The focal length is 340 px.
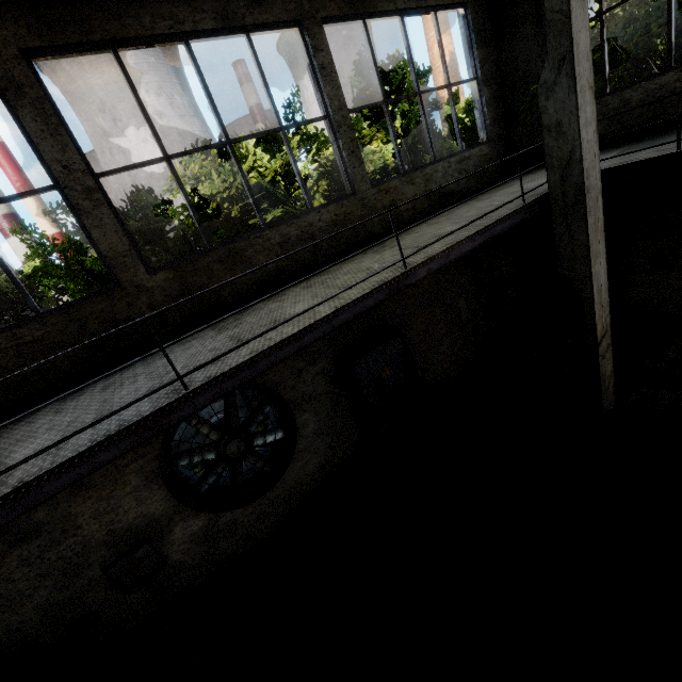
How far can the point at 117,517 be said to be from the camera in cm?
486

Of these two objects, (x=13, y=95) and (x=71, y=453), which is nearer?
(x=71, y=453)

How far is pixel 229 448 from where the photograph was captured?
5.51m

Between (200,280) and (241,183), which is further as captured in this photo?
(241,183)

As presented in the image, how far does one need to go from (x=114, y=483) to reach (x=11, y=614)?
189cm

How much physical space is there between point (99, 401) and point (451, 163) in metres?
7.58

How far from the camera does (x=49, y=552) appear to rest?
4.50 meters

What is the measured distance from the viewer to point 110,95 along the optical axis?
57.2 meters

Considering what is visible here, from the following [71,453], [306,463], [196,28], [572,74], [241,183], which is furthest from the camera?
[241,183]

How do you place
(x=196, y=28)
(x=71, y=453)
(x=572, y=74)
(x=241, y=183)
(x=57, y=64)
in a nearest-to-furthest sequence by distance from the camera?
(x=71, y=453), (x=572, y=74), (x=196, y=28), (x=241, y=183), (x=57, y=64)

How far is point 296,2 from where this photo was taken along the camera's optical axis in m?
5.18

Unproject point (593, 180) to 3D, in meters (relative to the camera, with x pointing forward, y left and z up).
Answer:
(4.68, -3.46, 2.20)

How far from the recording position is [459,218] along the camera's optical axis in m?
5.57

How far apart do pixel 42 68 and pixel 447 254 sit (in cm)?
8909

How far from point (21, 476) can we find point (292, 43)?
105 m

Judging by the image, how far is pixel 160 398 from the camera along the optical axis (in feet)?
9.38

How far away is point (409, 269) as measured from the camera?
3.82 metres

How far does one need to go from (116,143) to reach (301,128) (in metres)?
66.6

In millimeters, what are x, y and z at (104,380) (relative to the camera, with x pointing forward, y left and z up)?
(4113, 2847, -482)

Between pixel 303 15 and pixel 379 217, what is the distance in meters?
3.23

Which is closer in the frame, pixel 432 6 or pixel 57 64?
pixel 432 6

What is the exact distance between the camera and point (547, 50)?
4.25 m

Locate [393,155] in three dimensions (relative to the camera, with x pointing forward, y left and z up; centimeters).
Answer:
(1709, -264, 932)
